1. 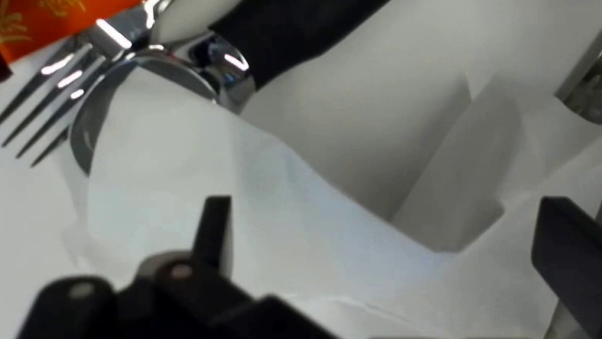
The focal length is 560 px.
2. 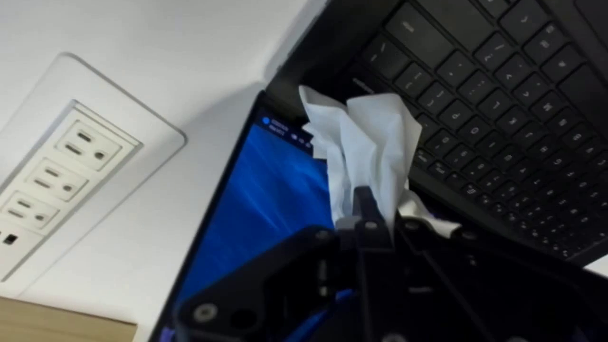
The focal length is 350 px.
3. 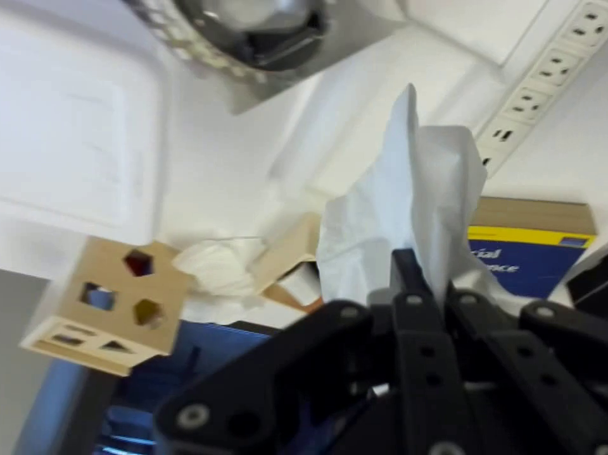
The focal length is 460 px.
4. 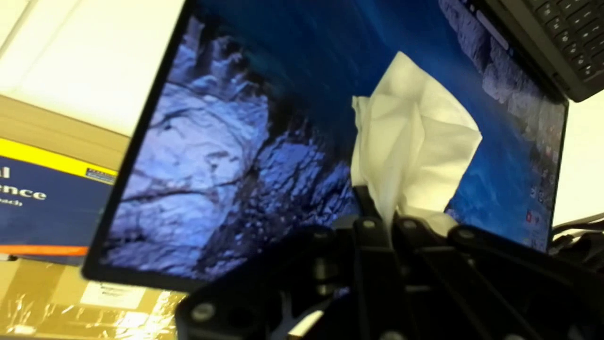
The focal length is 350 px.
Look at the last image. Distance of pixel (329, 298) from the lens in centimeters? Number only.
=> 12.3
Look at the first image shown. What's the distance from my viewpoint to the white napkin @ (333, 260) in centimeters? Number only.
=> 19.0
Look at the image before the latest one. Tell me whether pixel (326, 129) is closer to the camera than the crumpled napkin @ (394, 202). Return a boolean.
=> false
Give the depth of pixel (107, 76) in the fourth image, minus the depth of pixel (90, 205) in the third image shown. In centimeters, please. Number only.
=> -9.7
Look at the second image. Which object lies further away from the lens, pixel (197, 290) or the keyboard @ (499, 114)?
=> keyboard @ (499, 114)
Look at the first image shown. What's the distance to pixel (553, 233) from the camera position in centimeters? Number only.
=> 15.3
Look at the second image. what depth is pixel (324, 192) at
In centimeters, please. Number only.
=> 20.7
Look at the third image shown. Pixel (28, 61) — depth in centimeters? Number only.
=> 27.5
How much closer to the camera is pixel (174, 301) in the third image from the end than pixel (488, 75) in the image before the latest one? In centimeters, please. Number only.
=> 20.9
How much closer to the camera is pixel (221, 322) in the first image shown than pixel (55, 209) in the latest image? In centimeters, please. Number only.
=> 25.2
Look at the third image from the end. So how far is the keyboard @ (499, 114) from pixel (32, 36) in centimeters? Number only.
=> 25.5
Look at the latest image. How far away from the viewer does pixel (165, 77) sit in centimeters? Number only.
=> 14.0
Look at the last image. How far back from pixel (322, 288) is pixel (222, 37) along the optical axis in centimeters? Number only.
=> 2.8
